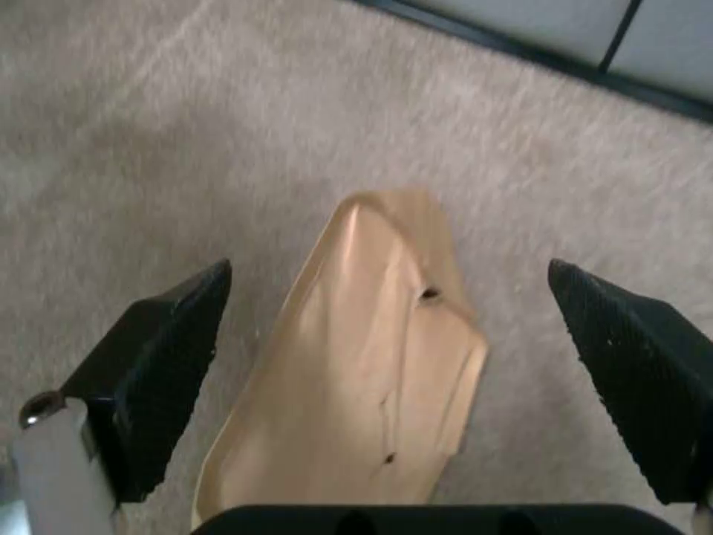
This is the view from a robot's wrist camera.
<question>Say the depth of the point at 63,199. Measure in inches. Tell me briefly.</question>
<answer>About 10.0 inches from the camera.</answer>
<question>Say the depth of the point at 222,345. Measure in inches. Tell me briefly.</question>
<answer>About 8.6 inches from the camera.</answer>
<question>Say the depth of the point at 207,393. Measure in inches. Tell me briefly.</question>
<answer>About 8.2 inches from the camera.</answer>
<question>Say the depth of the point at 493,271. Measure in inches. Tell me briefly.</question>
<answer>About 9.5 inches from the camera.</answer>
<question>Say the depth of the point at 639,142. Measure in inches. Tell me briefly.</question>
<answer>About 11.3 inches from the camera.</answer>
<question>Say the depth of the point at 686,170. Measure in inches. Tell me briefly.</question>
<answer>About 10.9 inches from the camera.</answer>
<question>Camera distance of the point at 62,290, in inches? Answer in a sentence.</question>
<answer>The depth is 8.9 inches.</answer>
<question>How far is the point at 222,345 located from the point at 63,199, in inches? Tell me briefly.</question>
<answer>Just about 5.9 inches.</answer>
